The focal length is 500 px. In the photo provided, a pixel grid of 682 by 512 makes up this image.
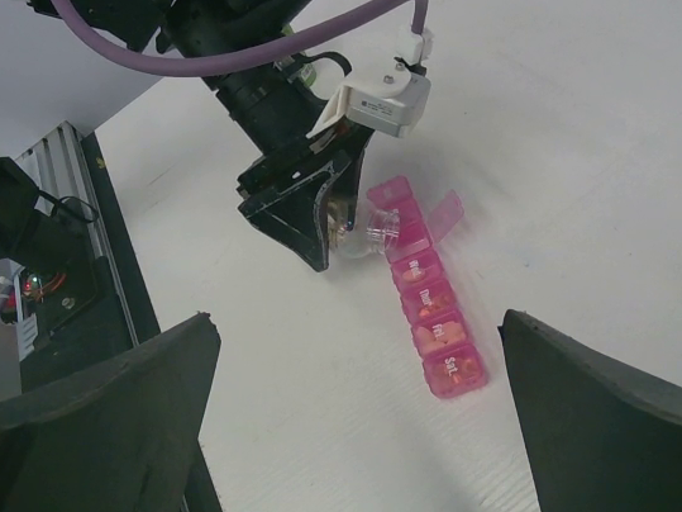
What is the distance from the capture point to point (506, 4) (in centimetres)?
53.6

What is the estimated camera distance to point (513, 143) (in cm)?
43.6

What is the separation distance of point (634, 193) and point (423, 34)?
0.677 ft

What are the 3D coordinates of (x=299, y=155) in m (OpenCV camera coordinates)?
(-0.027, -0.067, 0.332)

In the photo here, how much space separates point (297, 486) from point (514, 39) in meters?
0.467

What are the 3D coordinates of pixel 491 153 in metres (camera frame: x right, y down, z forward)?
(0.136, -0.092, 0.440)

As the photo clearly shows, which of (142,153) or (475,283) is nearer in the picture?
(475,283)

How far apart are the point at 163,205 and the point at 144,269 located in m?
0.088

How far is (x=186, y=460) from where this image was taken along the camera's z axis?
124mm

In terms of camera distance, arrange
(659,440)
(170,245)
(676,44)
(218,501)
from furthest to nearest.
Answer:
(170,245)
(676,44)
(218,501)
(659,440)

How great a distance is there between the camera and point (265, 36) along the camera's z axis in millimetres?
312

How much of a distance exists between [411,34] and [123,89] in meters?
0.676

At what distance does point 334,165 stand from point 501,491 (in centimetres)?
23.3

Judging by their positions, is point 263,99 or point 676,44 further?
point 676,44

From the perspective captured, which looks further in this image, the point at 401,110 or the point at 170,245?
the point at 170,245

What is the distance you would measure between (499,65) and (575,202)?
187 mm

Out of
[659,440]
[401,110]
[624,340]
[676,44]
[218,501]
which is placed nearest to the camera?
[659,440]

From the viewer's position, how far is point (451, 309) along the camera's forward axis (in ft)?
1.172

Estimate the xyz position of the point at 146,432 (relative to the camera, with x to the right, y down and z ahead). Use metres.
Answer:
(-0.040, 0.036, 0.101)

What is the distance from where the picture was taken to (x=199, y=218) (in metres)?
0.560

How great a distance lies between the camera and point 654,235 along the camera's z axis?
1.130 feet

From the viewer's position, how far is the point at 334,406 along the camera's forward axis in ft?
1.240

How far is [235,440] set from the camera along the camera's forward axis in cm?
39.6
